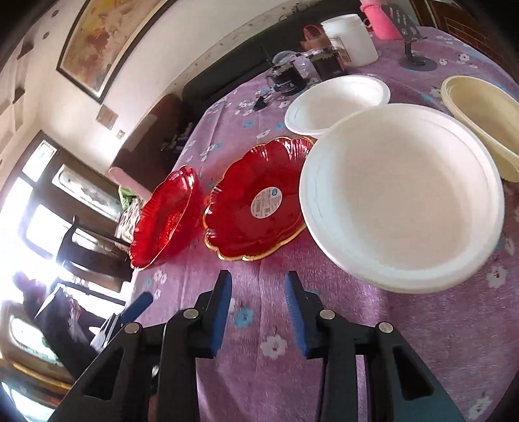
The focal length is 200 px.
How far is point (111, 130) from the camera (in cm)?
187.3
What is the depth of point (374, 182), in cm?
14.7
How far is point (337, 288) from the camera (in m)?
0.148
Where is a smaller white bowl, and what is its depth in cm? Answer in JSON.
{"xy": [337, 104], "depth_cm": 22.5}
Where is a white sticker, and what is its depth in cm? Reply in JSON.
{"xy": [256, 201], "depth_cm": 25.0}
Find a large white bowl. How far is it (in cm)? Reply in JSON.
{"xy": [402, 195], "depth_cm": 13.3}
